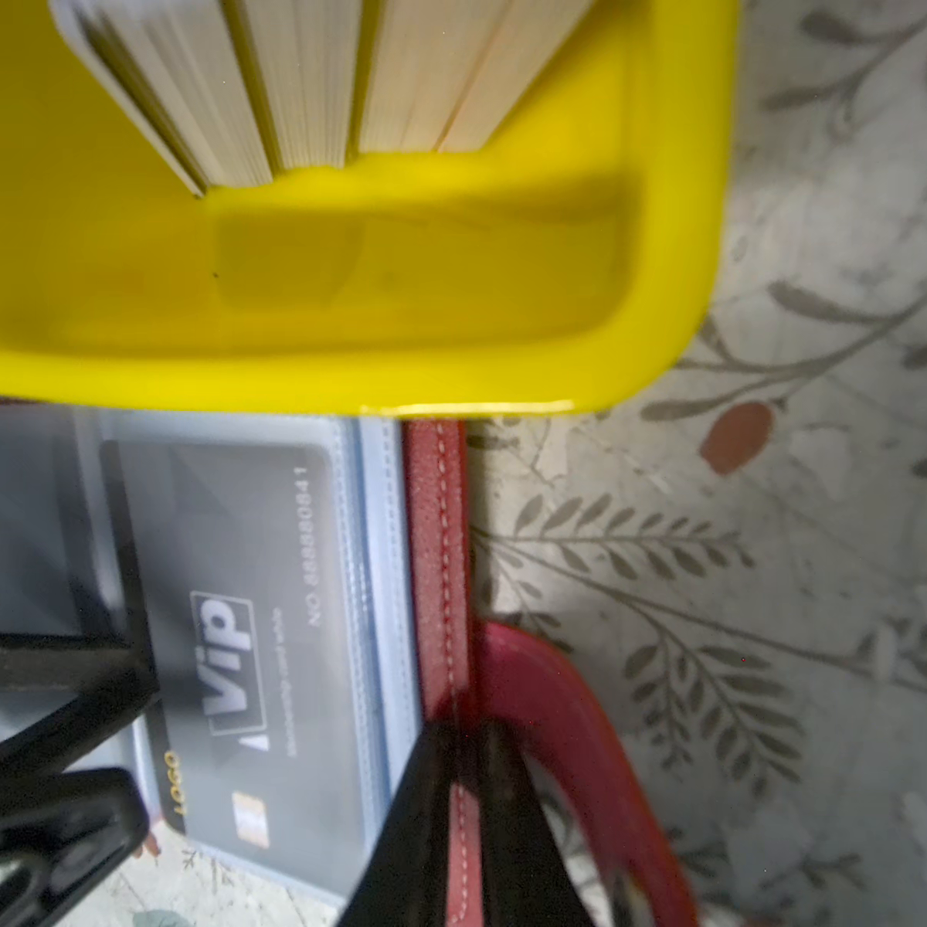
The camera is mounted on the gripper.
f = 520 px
Q1. Which direction, left or right from the camera's perspective, does the black VIP card at [232, 562] travel if someone pushes it directly away from the snap strap at [562, 706]? Answer in JSON.
A1. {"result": "left"}

Q2. If you pan a magnifier downward starting at the photo's top edge, which of the snap strap at [562, 706] or the black VIP card at [232, 562] does it pass over first? Answer in JSON.
A2. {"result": "the black VIP card"}

Q3. An instruction says 'move ___ from the black VIP card at [232, 562] to reach the snap strap at [562, 706]' in the camera's view. Which word would make it wrong, left or right? Answer in JSON.
A3. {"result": "left"}

